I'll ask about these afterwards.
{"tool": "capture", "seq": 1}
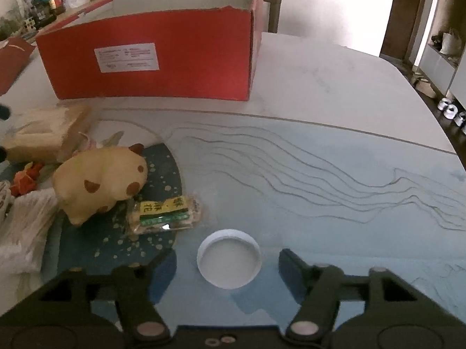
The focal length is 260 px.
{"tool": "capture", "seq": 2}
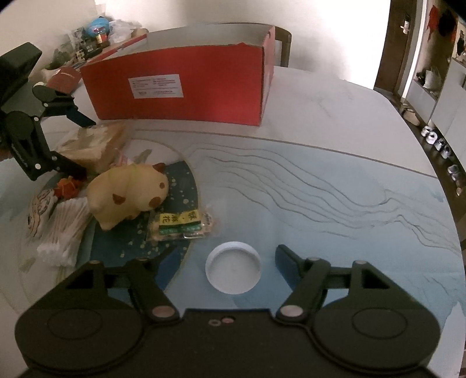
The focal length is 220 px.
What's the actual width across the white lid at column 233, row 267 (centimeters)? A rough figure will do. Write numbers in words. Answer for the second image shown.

Four centimetres.

